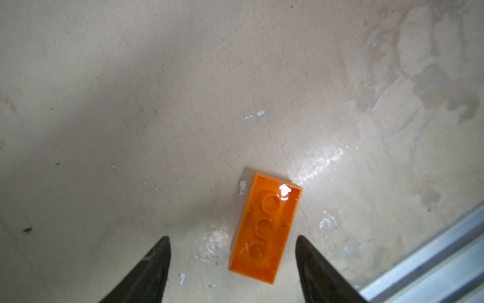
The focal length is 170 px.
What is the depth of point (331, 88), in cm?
11.8
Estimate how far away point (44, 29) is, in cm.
12.1
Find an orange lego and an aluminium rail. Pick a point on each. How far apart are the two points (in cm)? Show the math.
Orange lego: at (266, 230), depth ≈ 11.2 cm
Aluminium rail: at (432, 262), depth ≈ 12.3 cm
Offset in the image plane ≈ 12.6 cm
Depth offset = 12.3 - 11.2 = 1.1 cm
Distance = sqrt(offset in the image plane^2 + depth offset^2) = sqrt(12.6^2 + 1.1^2) = 12.6 cm
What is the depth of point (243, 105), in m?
0.120
